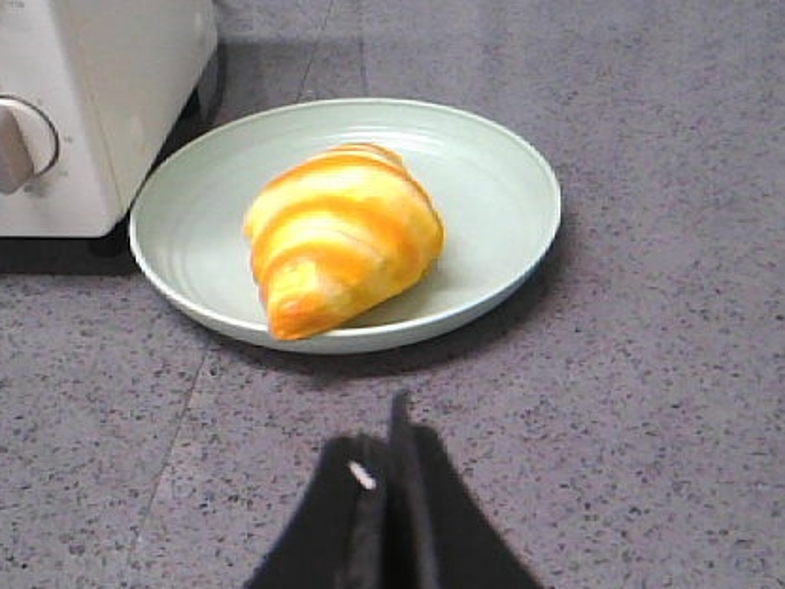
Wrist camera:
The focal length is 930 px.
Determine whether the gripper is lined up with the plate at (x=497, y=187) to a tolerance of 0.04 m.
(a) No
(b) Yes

a

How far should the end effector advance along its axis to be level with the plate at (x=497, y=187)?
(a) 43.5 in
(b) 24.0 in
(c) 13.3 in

c

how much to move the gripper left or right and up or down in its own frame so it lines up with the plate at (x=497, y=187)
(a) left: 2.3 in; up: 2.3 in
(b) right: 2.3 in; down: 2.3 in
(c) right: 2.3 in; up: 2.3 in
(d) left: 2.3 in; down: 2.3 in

b

